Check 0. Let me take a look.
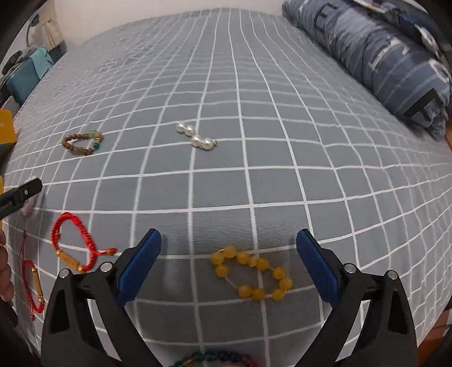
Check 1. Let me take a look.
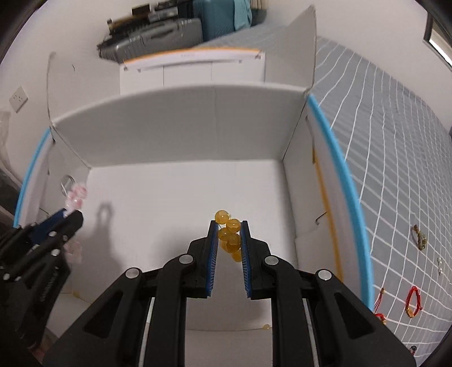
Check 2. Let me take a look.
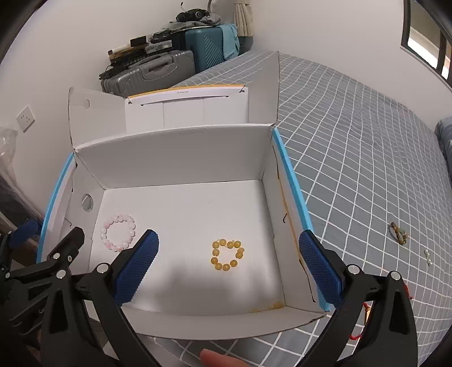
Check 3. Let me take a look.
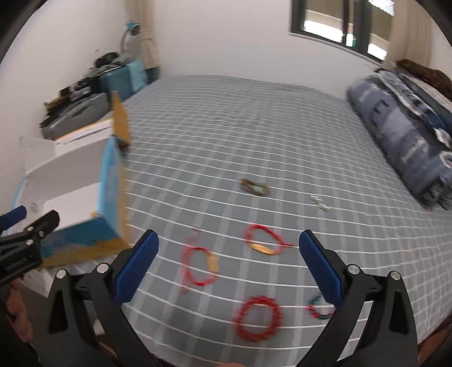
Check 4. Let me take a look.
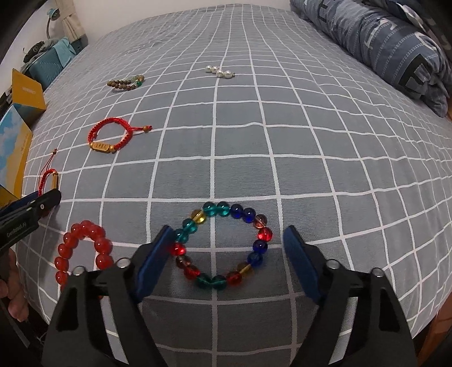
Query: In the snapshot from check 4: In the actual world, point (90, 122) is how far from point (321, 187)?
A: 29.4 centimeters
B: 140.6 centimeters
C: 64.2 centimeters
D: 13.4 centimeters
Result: A
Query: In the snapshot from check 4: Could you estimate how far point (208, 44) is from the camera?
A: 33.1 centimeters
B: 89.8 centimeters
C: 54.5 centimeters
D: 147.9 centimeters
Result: A
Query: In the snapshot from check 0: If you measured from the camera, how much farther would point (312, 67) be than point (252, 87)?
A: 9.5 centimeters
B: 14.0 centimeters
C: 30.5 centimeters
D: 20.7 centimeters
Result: A
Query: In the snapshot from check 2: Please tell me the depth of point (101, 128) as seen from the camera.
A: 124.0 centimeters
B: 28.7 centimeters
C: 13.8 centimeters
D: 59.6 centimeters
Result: B
